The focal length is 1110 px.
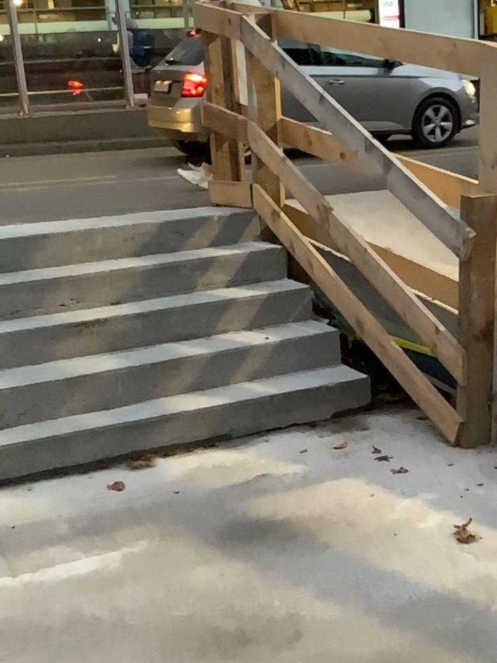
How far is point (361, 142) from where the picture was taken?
15.4ft

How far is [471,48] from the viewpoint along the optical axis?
411 cm

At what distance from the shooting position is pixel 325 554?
3535mm

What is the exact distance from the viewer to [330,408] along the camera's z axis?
4.85 metres

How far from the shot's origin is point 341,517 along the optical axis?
383 cm

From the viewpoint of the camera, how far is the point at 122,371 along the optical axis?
193 inches

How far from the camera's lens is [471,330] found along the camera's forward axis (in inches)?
167

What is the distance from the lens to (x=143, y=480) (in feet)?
14.3

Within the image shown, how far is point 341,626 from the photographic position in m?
3.00
